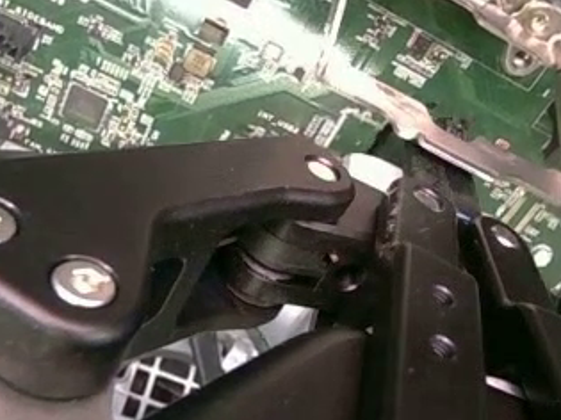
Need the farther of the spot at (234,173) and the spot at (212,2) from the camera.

spot at (212,2)

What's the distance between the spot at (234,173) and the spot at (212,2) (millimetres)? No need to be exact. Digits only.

100

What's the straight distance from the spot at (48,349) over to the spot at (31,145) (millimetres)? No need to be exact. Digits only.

162

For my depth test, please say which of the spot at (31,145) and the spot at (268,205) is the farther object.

spot at (31,145)

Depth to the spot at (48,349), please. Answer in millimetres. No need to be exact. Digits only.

68

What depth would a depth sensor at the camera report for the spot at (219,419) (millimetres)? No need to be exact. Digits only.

69

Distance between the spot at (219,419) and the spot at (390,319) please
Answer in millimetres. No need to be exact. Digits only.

25

